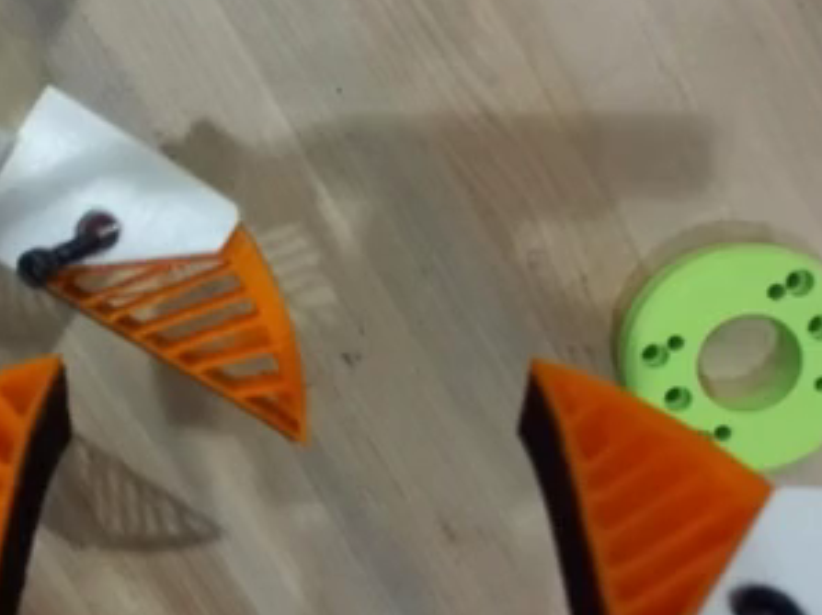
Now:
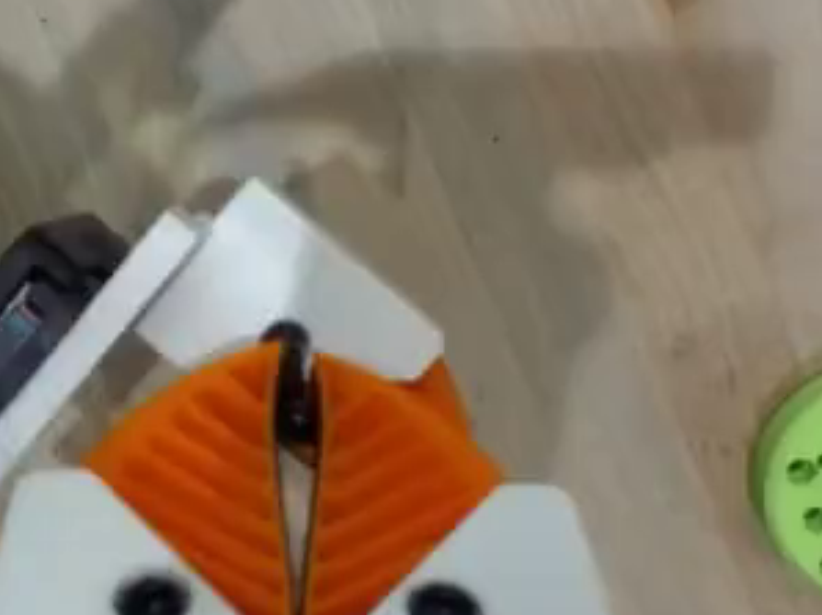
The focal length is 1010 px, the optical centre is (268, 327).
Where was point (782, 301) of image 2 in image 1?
[616, 204]
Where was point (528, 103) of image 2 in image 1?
[362, 53]
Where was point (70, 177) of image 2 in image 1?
out of view
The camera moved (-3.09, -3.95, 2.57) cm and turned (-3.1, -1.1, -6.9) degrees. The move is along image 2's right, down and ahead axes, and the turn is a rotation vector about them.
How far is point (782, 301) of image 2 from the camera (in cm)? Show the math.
Match in image 1: (616, 204)
Lens distortion: small
Corrected for the turn = (616, 204) rotated by (3.1, 1.1, 6.9) degrees = (656, 192)
Disparity in x = 656 - 782 = -126 px
Pixels from centre = 656 - 268 = 388 px
Depth = (focal length * move right - pixels from centre * move ahead) / disparity = (1010 * (-3.09) - 388 * 2.57) / (-126) = (-3120.9 - 997.16) / (-126) = -4118.06 / (-126) = 32.7 cm
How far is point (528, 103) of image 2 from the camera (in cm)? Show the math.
Match in image 1: (362, 53)
Lens distortion: small
Corrected for the turn = (362, 53) rotated by (3.1, 1.1, 6.9) degrees = (419, 8)
Disparity in x = 419 - 528 = -109 px
Pixels from centre = 419 - 268 = 151 px
Depth = (focal length * move right - pixels from centre * move ahead) / disparity = (1010 * (-3.09) - 151 * 2.57) / (-109) = (-3120.9 - 388.07) / (-109) = -3508.97 / (-109) = 32.2 cm
